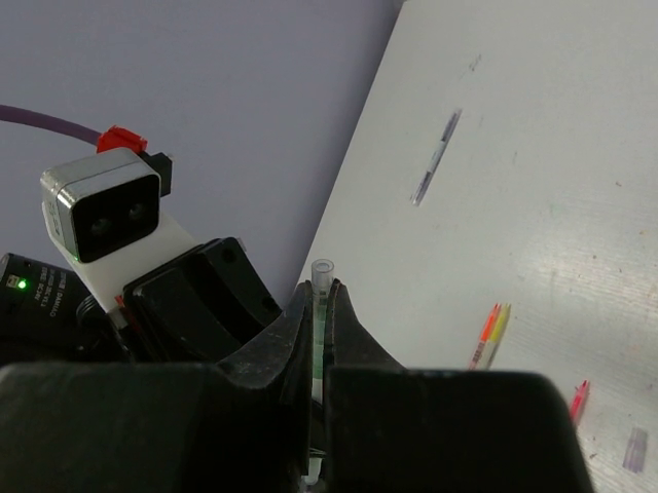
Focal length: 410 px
[request] The spot at pixel (480, 239) — depth (meters)?
[reply] about 0.502 m
[request] Which of the spot at pixel (542, 172) and the spot at pixel (432, 259) is at the front, depth-wise?
[reply] the spot at pixel (542, 172)
[request] I need the depth offset of the spot at pixel (144, 216) relative to the spot at pixel (294, 469), please. Measure in meters.
[reply] about 0.118 m
[request] By how much does the camera's distance to the spot at pixel (461, 24) exceed its distance to the spot at pixel (593, 375) (meters)?
[reply] about 0.278 m
[request] Tell me the distance between the spot at pixel (144, 216) and the spot at pixel (432, 259). Measure in meters.
[reply] about 0.424 m
